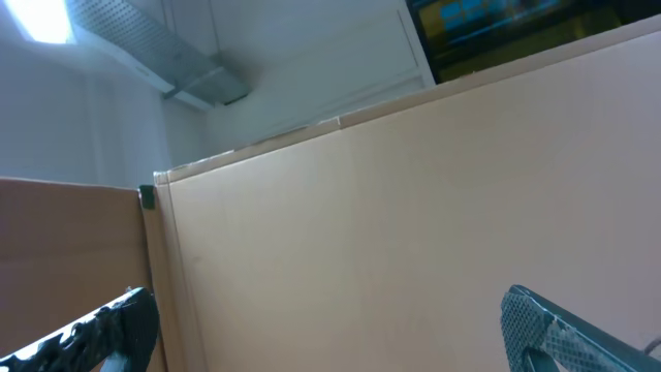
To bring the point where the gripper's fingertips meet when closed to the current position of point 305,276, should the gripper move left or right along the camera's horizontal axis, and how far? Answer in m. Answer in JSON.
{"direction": "left", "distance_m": 0.059}

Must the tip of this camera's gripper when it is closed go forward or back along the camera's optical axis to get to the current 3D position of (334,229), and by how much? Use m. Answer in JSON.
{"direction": "forward", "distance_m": 0.669}

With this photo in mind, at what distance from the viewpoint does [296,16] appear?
279.5 cm

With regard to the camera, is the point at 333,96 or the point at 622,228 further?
the point at 333,96

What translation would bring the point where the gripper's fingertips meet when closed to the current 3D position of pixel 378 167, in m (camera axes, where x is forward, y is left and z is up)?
(0.660, -0.107, 0.076)

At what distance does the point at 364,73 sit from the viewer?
2603 mm

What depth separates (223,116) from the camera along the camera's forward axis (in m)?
2.949

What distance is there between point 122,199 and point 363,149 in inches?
22.40

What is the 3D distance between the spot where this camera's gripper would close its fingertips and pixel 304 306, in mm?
710

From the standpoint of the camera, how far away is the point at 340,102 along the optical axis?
2.631 metres

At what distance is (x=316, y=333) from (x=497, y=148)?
56.0 cm

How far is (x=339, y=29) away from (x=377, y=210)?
235.8 centimetres

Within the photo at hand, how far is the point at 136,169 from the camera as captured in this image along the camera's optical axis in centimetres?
249.5

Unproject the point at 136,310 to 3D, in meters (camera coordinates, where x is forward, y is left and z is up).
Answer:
(0.082, 0.048, -0.030)

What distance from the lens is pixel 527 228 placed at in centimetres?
66.8

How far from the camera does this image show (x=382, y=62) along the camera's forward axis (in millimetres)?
2575

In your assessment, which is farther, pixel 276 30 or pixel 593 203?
pixel 276 30

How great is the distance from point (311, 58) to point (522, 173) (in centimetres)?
236.6

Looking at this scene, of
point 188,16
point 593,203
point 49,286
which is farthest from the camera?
point 188,16

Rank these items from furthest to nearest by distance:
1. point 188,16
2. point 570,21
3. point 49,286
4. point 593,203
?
1. point 188,16
2. point 570,21
3. point 593,203
4. point 49,286

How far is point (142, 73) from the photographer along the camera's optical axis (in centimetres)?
247.3

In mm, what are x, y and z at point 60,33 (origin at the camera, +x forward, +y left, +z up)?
(1808, 1478, 835)

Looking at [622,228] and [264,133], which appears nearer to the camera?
[622,228]

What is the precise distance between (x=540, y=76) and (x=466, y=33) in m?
2.169

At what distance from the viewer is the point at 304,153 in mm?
803

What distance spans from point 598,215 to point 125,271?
3.209 feet

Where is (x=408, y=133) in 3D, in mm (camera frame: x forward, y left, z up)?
(748, -172, 118)
